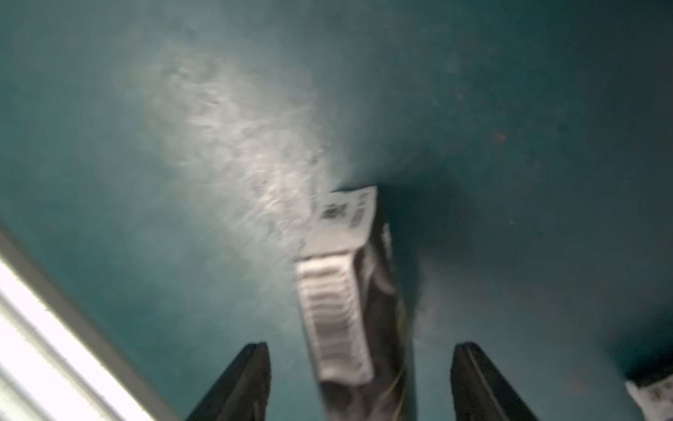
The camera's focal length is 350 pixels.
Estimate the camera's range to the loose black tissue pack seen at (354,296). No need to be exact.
Approx. 8 centimetres
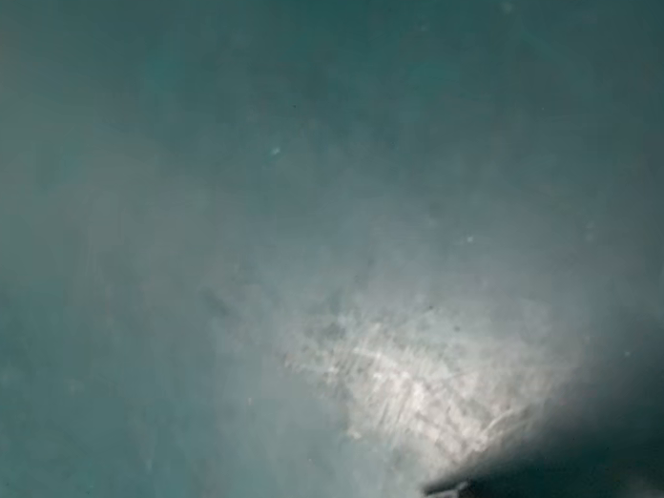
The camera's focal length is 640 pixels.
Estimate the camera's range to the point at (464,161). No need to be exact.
Approx. 13 centimetres
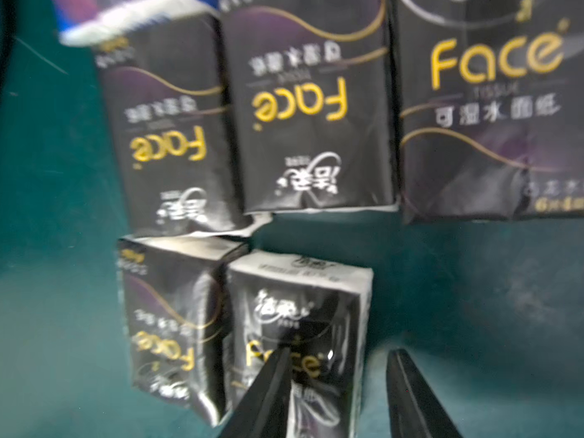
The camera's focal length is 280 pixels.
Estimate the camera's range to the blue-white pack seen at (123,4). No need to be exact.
Approx. 9 centimetres
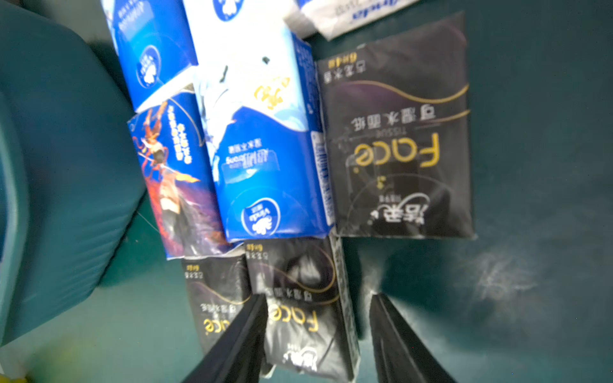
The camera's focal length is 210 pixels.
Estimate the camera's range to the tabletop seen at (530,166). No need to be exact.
Approx. 8 centimetres
